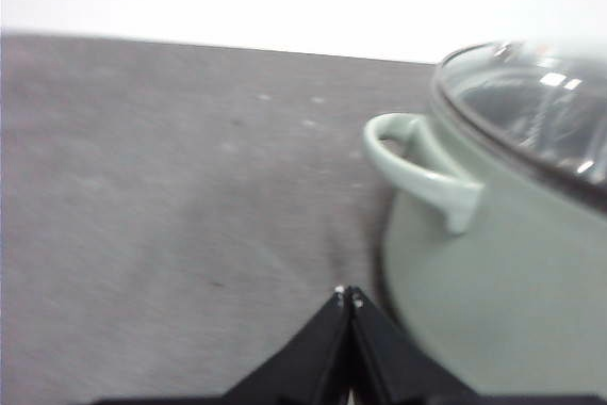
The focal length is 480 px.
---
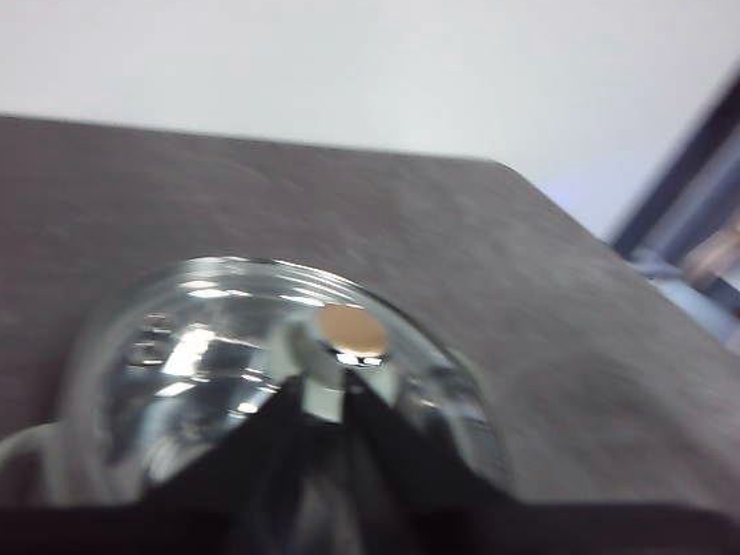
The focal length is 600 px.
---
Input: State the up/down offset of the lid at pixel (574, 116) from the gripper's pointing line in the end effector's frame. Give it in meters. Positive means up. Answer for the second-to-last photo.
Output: 0.017
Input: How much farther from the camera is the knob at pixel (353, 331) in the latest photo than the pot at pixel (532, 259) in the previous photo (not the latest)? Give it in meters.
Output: 0.098
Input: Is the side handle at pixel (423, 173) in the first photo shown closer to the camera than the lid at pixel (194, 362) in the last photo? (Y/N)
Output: Y
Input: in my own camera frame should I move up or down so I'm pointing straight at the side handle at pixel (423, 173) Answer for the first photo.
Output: up
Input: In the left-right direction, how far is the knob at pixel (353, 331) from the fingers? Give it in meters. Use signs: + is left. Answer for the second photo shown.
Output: -0.014
